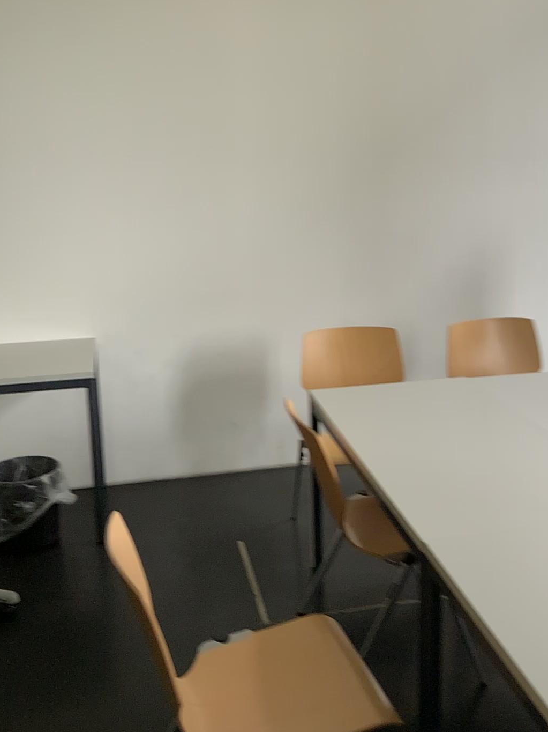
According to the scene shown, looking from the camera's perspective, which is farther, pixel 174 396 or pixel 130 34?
pixel 174 396

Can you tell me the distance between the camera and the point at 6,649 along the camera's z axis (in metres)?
2.82

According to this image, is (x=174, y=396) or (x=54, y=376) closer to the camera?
(x=54, y=376)

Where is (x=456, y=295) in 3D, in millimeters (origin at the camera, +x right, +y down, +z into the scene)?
(907, -351, 4227)

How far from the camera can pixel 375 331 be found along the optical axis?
3.62 meters

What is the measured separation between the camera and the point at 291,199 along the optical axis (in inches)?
156

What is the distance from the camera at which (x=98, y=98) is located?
145 inches

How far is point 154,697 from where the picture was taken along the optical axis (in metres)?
2.58

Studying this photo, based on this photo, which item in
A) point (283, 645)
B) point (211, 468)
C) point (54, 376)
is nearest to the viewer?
point (283, 645)

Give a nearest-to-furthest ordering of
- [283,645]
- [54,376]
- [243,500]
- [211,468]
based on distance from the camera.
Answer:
[283,645], [54,376], [243,500], [211,468]

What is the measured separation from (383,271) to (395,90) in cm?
85

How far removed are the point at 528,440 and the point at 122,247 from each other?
213 centimetres

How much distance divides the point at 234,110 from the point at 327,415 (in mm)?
1726

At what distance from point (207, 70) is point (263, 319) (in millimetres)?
1163

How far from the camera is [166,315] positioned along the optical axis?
3992 millimetres

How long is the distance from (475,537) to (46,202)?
8.53 ft

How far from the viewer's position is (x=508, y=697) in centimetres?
251

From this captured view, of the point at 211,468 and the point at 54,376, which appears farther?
the point at 211,468

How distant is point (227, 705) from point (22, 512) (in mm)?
1908

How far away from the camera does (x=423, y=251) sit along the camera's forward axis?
4146 mm

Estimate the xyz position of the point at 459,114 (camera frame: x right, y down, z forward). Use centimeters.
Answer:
(89, -120, 401)

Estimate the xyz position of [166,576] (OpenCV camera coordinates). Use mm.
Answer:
(-397, 782, 3234)

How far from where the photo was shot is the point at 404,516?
79.3 inches
